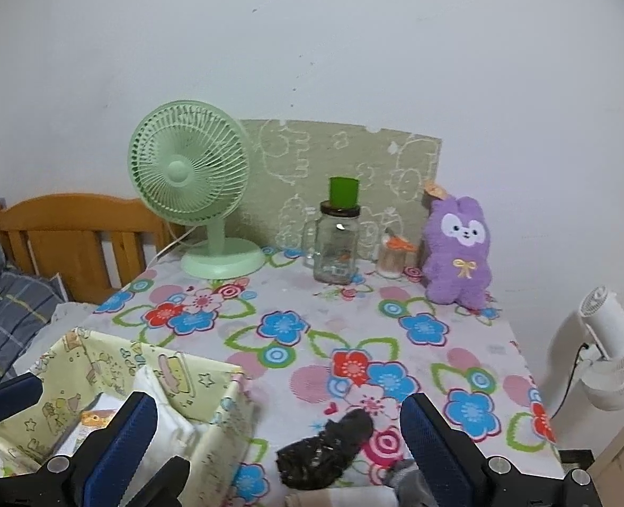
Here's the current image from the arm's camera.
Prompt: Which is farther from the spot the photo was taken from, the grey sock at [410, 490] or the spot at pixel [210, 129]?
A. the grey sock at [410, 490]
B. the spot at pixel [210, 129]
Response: B.

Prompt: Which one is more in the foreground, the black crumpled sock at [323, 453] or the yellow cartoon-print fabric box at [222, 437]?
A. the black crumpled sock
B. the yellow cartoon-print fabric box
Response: B.

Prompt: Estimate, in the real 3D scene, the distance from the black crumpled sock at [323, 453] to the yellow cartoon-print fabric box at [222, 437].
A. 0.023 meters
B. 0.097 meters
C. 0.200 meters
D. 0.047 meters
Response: B.

